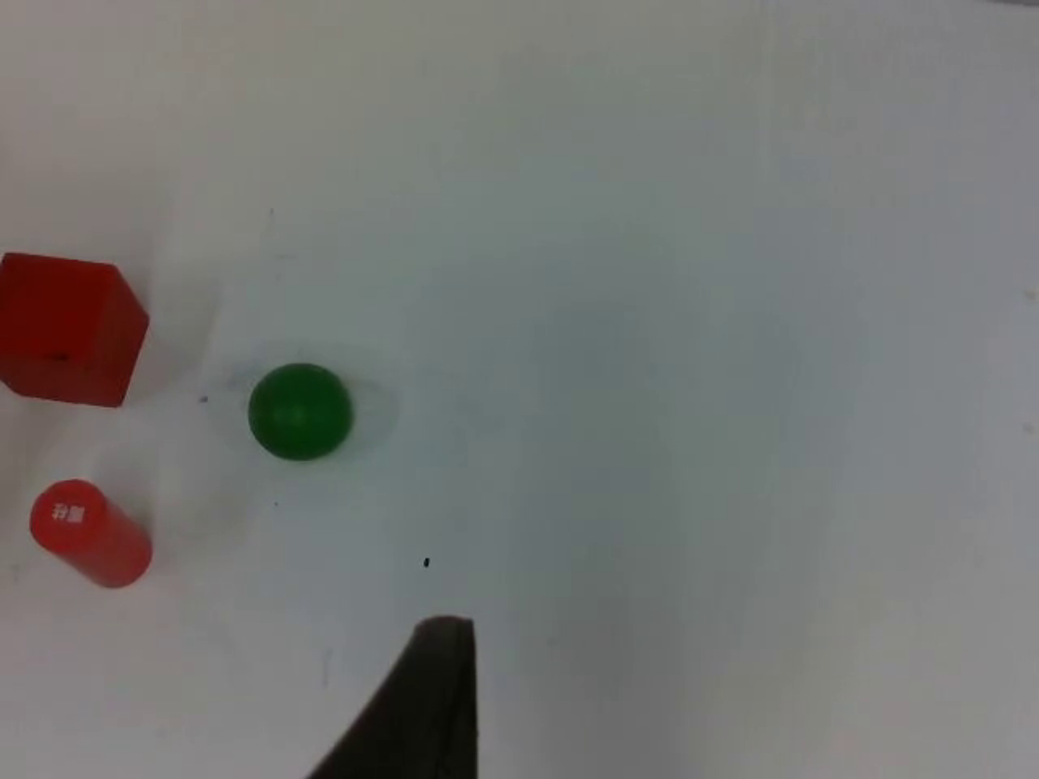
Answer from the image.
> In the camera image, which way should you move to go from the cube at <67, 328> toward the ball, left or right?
right
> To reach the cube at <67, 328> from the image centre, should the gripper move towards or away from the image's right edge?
away from
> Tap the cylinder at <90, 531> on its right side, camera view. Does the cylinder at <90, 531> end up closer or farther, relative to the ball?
farther
